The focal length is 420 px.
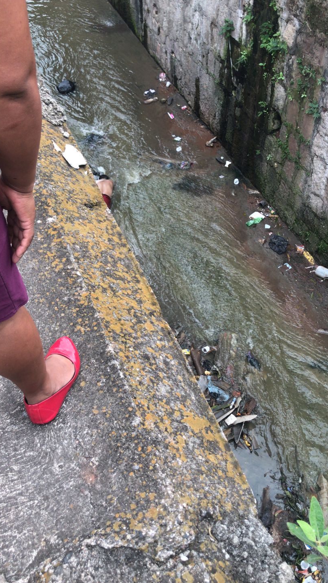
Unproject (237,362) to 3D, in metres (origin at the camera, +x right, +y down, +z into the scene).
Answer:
(0.50, 0.49, 2.88)

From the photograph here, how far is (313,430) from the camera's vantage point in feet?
8.49

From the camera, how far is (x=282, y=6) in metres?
3.06

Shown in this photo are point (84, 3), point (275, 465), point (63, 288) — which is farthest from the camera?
point (84, 3)

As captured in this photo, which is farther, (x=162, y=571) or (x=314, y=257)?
(x=314, y=257)

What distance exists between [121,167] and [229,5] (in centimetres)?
170

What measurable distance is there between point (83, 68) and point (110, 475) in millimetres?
5413

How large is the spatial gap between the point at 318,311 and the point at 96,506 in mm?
2336

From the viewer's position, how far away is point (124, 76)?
5.45 meters

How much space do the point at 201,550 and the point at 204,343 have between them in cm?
173

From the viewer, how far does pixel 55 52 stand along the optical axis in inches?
223

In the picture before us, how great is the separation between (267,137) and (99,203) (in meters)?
1.79

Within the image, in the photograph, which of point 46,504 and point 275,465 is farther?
point 275,465

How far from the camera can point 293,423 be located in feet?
8.59

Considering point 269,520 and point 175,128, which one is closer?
point 269,520

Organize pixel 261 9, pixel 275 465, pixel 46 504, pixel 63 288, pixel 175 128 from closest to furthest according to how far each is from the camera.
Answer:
pixel 46 504
pixel 63 288
pixel 275 465
pixel 261 9
pixel 175 128

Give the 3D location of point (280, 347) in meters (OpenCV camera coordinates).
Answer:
(0.83, 0.40, 3.00)

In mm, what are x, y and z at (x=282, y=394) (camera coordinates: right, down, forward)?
(777, 671, 2747)

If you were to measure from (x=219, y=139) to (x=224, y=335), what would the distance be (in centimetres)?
247

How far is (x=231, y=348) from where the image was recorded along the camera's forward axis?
2.95 meters

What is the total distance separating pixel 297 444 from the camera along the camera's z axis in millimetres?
2532

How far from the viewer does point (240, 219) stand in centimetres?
386

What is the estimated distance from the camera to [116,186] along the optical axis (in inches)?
162
